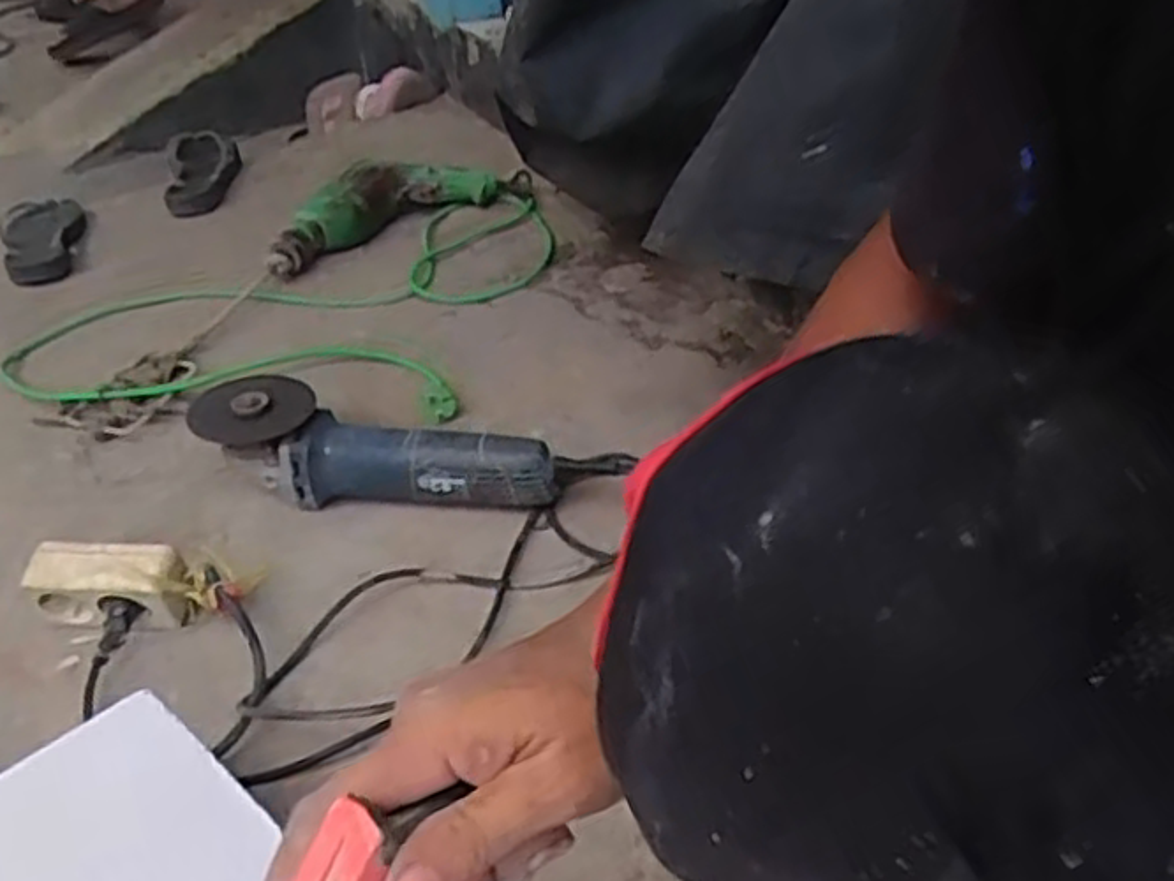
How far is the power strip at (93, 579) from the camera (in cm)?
76.2
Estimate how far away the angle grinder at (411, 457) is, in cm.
87.1
